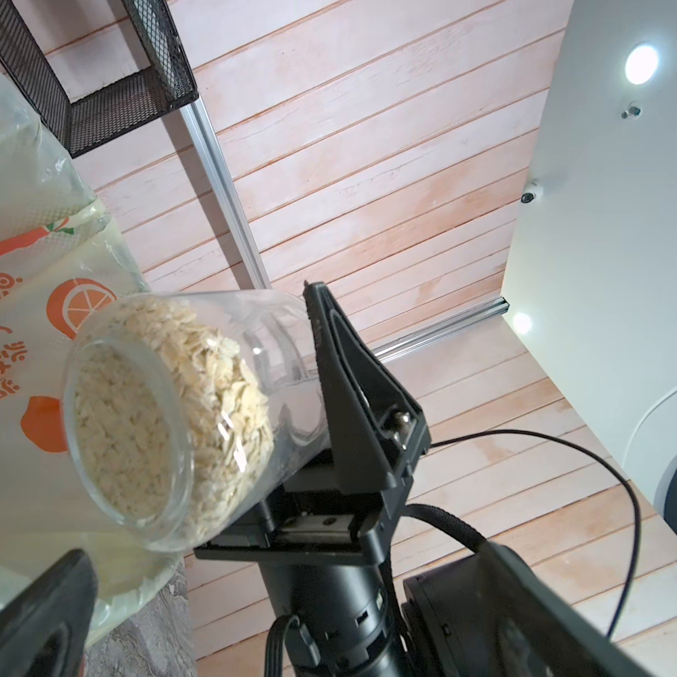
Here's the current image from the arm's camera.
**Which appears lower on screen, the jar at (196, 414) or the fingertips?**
the fingertips

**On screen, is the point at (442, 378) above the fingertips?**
yes

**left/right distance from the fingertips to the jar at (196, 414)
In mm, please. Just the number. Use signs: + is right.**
-25

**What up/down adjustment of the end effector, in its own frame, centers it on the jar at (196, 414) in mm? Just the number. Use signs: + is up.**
24

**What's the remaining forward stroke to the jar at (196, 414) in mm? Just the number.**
25

